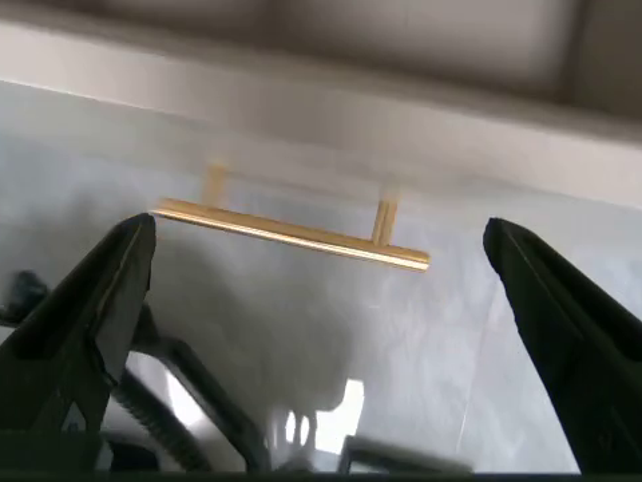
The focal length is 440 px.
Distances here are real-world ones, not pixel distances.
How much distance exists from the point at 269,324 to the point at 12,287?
0.412 meters

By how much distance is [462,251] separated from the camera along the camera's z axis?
2.196ft

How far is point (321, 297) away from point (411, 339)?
0.487ft

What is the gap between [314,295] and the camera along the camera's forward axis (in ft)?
2.180

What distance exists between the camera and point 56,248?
0.661 m

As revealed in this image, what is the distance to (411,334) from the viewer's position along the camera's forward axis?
67.1 centimetres

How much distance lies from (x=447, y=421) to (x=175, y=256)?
1.584ft

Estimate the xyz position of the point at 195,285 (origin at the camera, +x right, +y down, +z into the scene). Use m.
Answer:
(-0.194, 0.070, 0.663)

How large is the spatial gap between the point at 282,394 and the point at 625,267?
549 mm

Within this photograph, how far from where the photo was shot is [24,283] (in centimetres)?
65.4

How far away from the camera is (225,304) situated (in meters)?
0.664

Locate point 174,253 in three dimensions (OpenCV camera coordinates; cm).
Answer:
(-22.7, 2.1, 66.2)

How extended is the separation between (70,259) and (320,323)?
40.5 cm

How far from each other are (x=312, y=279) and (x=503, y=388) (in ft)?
1.086

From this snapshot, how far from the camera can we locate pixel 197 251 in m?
0.662

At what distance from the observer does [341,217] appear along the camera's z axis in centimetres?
66.4

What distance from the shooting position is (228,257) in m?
0.662

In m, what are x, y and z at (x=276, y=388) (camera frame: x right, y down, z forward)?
(-0.071, 0.228, 0.668)
